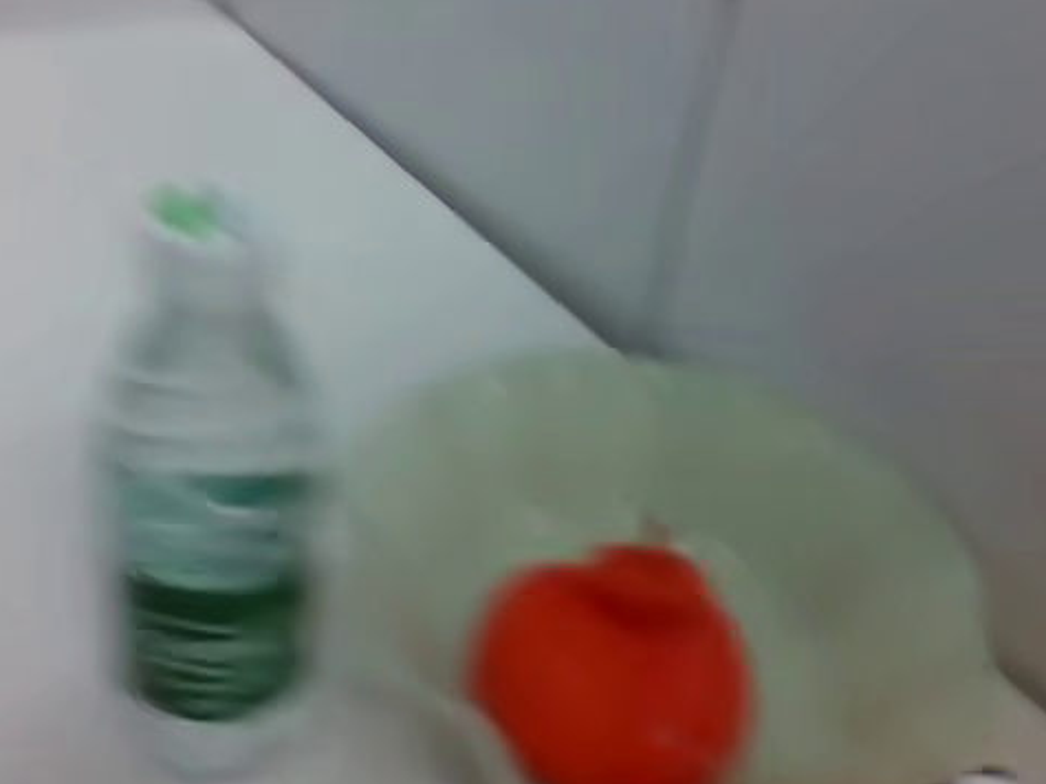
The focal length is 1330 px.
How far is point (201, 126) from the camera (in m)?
0.74
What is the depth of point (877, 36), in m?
0.48
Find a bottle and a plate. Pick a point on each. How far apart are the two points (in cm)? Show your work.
Bottle: at (214, 525), depth ≈ 35.0 cm
Plate: at (884, 549), depth ≈ 47.7 cm
Difference in the image plane ≈ 21.3 cm
Depth difference = 47.7 - 35.0 = 12.7 cm
Straight-line distance = √(difference in the image plane² + depth difference²) = √(21.3² + 12.7²) = 24.8 cm
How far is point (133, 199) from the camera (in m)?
0.67
